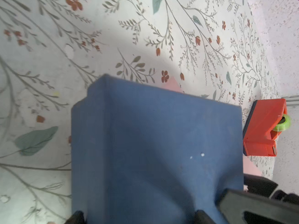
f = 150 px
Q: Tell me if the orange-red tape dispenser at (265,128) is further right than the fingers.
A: yes
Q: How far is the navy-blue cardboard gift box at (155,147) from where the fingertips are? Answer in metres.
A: Close to 0.045 m.
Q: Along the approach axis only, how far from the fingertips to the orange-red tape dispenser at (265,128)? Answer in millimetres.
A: Roughly 286 mm ahead of the tips.
